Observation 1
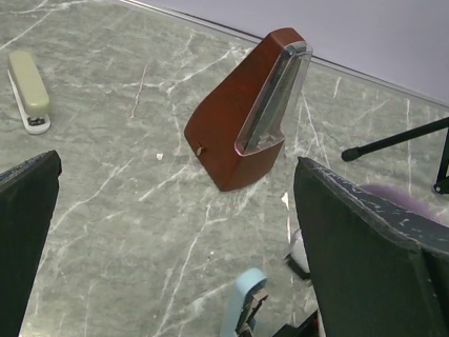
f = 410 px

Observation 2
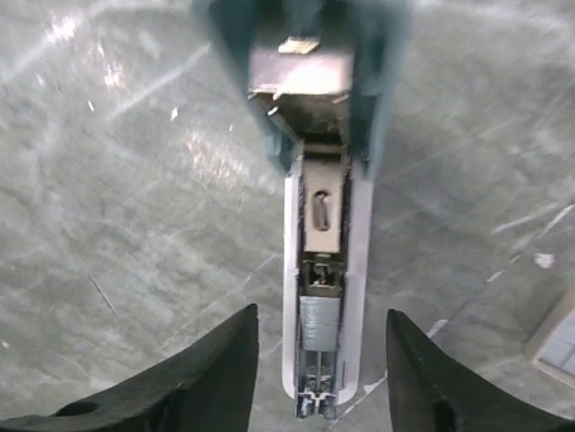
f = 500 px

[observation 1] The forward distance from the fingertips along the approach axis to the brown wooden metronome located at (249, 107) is 215 mm.
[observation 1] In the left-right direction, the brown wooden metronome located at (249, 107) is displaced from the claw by 66 mm right.
